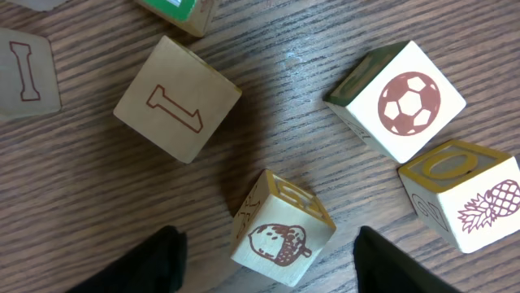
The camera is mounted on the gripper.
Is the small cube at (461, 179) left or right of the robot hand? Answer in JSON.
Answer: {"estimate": "right"}
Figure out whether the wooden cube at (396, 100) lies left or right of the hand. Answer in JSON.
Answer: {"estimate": "right"}
